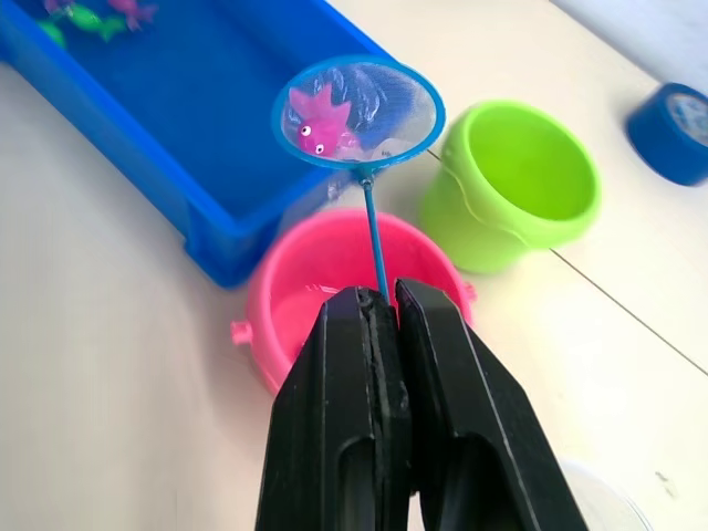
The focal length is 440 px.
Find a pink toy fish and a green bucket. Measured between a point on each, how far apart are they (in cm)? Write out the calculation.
Pink toy fish: pixel (323, 133), depth ~ 18.9 cm
Green bucket: pixel (495, 193), depth ~ 27.6 cm
Gap across the image ~ 10.4 cm
Depth gap = 27.6 - 18.9 = 8.7 cm
Total distance = sqrt(gap across the image**2 + depth gap**2) = sqrt(10.4**2 + 8.7**2) = 13.6 cm
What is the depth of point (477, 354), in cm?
6.5
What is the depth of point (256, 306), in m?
0.229
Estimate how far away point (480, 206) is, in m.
0.281
